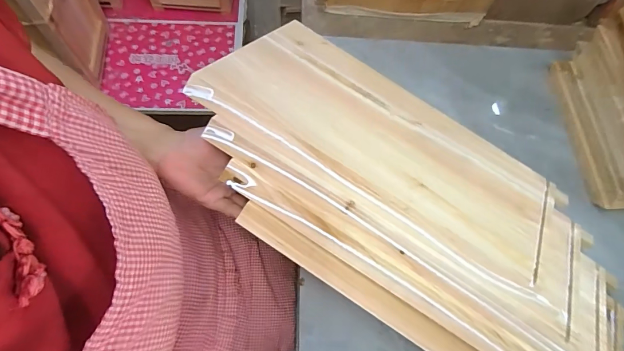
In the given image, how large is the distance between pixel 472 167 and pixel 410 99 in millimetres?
125

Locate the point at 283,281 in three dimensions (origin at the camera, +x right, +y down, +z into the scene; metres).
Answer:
(-0.045, 0.166, 0.537)

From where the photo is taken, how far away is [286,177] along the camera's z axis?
37.6cm

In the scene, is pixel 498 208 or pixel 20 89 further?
pixel 498 208

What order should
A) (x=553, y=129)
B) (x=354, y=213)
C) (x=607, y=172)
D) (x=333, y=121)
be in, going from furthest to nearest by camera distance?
(x=553, y=129)
(x=607, y=172)
(x=333, y=121)
(x=354, y=213)

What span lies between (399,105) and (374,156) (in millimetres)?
113

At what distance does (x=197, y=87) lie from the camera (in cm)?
39.1

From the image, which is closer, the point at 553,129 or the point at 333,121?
the point at 333,121

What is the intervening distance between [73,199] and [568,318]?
444mm

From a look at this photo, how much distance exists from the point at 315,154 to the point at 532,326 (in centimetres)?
27.2

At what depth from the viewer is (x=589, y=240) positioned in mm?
450

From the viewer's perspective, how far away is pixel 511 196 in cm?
41.8

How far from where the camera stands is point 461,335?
348mm

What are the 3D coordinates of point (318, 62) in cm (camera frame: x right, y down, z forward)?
(0.7, -15.8, 48.3)

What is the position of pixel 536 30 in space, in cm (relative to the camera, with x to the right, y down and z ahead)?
(41.2, -26.7, 65.9)

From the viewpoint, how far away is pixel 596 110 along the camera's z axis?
52.9 centimetres

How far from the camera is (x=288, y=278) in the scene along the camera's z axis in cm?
54.4

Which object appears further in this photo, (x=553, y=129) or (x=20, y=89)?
(x=553, y=129)

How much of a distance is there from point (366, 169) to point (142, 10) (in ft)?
2.890

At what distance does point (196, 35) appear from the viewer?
2.911 ft

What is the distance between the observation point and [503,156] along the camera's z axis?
1.523 ft

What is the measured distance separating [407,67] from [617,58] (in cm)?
27.8

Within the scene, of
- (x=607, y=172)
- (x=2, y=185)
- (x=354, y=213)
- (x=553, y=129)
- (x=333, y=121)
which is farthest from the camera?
(x=553, y=129)
